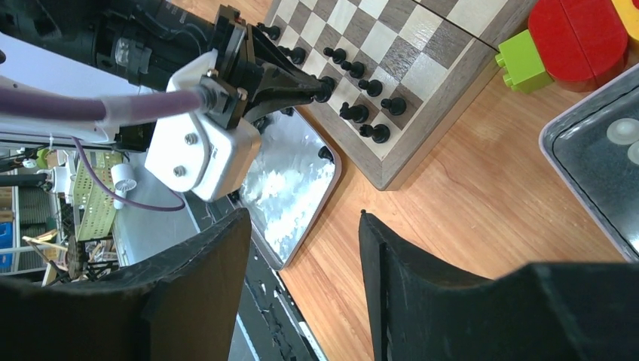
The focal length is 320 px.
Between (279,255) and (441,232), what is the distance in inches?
8.89

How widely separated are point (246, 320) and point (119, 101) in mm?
448

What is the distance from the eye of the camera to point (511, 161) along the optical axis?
0.24 metres

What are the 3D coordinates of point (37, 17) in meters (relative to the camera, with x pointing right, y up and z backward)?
(-0.143, 0.083, -0.165)

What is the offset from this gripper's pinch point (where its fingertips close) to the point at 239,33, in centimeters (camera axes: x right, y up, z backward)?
(-3.7, 9.9, -3.1)

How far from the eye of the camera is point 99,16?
0.18 metres

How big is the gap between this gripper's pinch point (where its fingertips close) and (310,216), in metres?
0.24

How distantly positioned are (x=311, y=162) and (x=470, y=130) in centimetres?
18.0

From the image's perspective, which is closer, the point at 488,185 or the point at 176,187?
the point at 176,187

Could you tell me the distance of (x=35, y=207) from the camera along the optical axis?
13.074 feet

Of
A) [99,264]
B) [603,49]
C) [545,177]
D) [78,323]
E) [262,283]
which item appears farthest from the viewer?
[99,264]

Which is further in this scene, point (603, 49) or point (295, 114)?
point (295, 114)

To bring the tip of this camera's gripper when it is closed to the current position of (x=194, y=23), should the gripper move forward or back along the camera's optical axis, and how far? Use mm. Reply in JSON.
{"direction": "forward", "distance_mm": 51}

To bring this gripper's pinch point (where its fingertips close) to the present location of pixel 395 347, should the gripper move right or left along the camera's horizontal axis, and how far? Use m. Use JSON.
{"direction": "right", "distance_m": 0.026}

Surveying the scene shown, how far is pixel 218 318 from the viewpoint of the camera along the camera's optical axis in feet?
0.33

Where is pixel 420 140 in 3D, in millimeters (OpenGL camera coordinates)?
(86, 32, -268)

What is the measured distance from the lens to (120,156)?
92.0 centimetres

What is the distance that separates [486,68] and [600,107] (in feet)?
0.24

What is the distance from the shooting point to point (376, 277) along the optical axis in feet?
0.35

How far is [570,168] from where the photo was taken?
0.21 meters

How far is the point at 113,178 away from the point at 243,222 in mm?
873

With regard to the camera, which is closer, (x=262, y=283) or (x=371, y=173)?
(x=371, y=173)

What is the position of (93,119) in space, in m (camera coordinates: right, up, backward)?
(-0.069, 0.018, -0.099)

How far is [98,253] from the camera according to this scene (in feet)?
9.02

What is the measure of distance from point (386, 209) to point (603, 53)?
19.4 cm

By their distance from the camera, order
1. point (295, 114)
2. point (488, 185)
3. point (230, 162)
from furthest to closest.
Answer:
point (295, 114) > point (488, 185) > point (230, 162)

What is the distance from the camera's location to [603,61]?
0.18m
